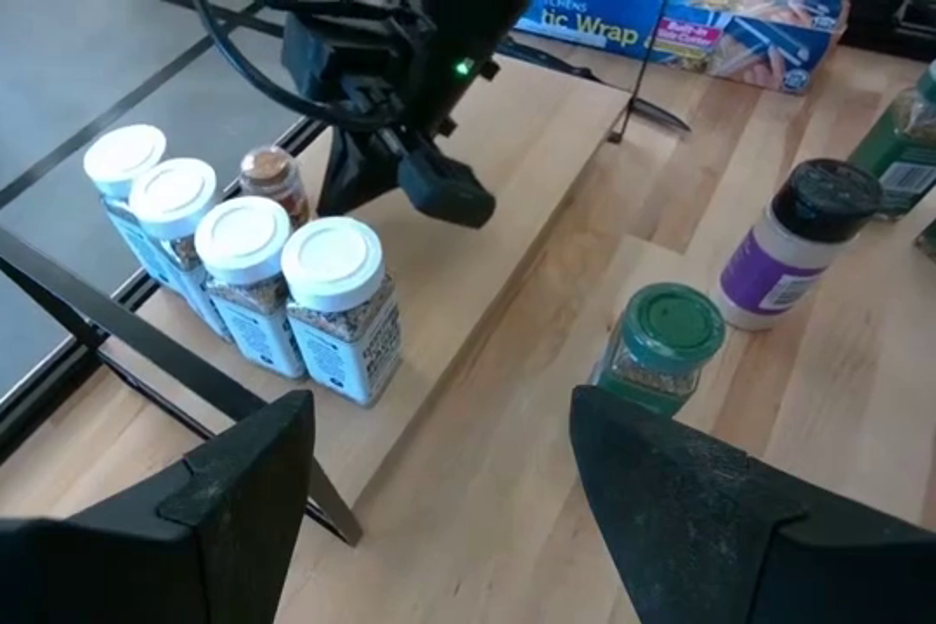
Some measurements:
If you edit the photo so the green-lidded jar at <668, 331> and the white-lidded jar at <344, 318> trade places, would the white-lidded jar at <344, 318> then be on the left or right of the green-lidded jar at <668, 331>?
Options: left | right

right

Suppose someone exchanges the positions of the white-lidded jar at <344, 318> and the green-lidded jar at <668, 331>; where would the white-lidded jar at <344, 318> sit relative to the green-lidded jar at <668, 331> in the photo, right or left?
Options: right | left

right

